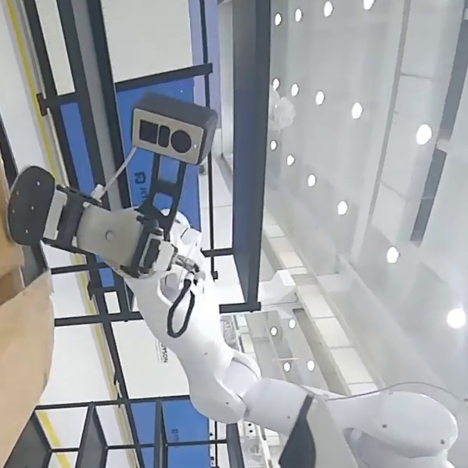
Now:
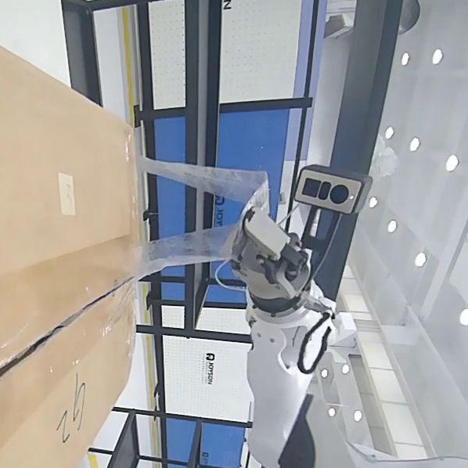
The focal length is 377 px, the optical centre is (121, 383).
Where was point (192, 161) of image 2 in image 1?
[93, 144]
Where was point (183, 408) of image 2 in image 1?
[143, 391]
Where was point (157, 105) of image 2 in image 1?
[60, 90]
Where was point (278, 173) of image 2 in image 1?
hidden
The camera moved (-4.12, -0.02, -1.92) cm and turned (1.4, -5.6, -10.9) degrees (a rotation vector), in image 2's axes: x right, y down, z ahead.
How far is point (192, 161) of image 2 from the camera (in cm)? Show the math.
In image 1: (93, 144)
Lens distortion: too large to triangulate
Depth by eye ~ 81.3 cm
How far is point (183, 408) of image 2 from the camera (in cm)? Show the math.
In image 1: (143, 391)
Lens distortion: small
With the camera's turn undone = (143, 391) rotated by (-1.4, 5.6, 10.9) degrees = (177, 408)
Shift in x = 177 - 183 = -6 px, too small to triangulate
Depth by eye ~ 357.5 cm
